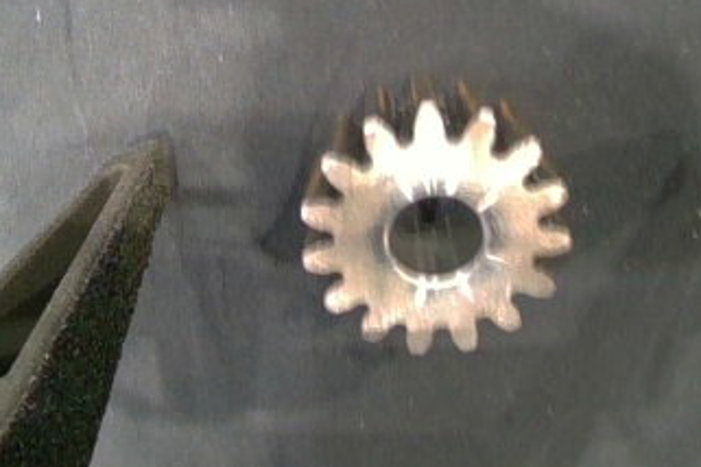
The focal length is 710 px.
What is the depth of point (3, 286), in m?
0.09
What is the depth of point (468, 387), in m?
0.15
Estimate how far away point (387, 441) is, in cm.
15.6
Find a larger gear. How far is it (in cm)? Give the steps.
Position in the image: (431, 171)
Edge pixels: (324, 231), (545, 221)
Size in the image = sqrt((545 - 324)^2 + (231 - 221)^2) = 221 px
Physical size: about 3.3 cm
Distance from the camera = focal length * physical size / size in the image = 710 * 3.3 / 221 = 10.6 cm
